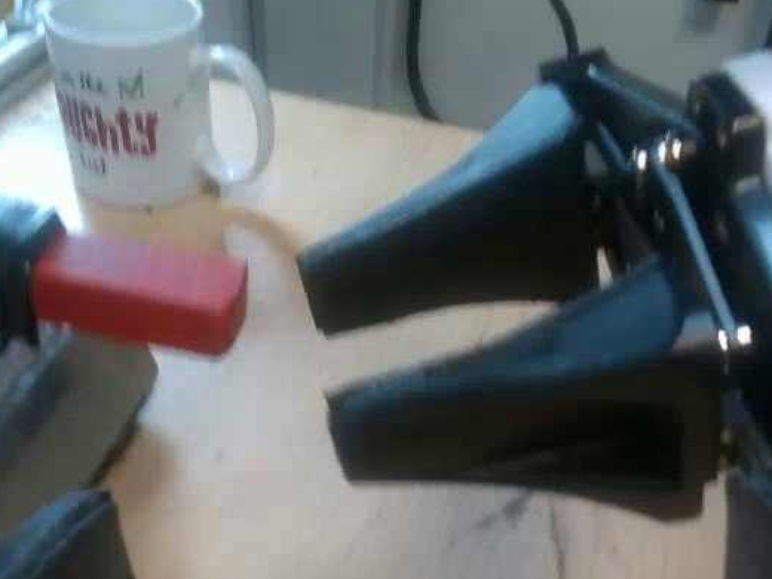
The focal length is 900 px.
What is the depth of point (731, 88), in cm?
16.8
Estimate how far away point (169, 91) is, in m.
0.466
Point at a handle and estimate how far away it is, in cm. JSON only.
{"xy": [220, 55], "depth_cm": 46.5}
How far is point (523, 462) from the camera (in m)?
0.174
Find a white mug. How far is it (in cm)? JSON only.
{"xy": [131, 60], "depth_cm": 44.7}
